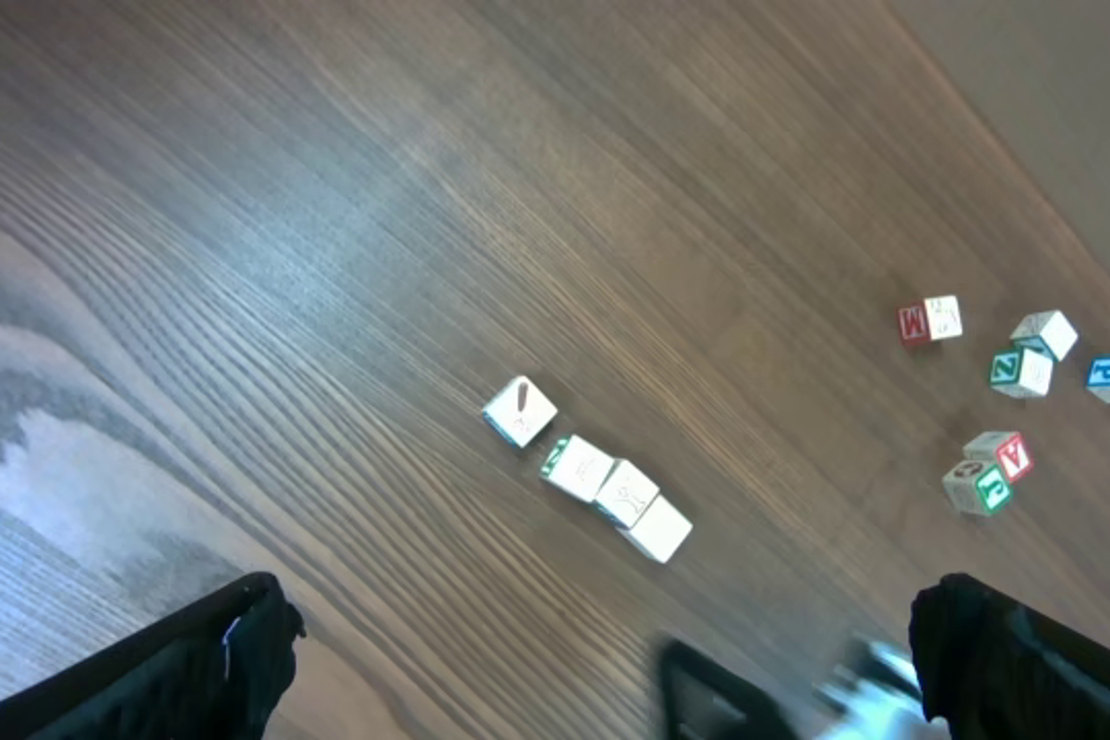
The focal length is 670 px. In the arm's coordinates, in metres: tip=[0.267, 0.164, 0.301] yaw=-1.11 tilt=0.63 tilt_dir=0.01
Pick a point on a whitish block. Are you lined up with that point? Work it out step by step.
Whitish block: at (521, 410)
Spot straight below the gripper: (451, 480)
Offset right in the picture ≈ 0.036 m
Offset up in the picture ≈ 0.041 m
Picture right, in the arm's axes = (cos(yaw), sin(yaw)) = (cos(-1.11), sin(-1.11)) = (0.445, -0.896)
Picture up, in the arm's axes = (-sin(yaw), cos(yaw)) = (0.896, 0.445)
Move = offset right × picture right + offset up × picture up = 0.036 × (0.445, -0.896) + 0.041 × (0.896, 0.445) = (0.053, -0.014) m
Goal = tip + move = (0.267, 0.164) + (0.053, -0.014) = (0.320, 0.150) m
Distance to move = √(0.053² + (-0.014)²) = 0.055 m
Lined up (within 0.02 m)? 0.055 ≥ 0.02, so no
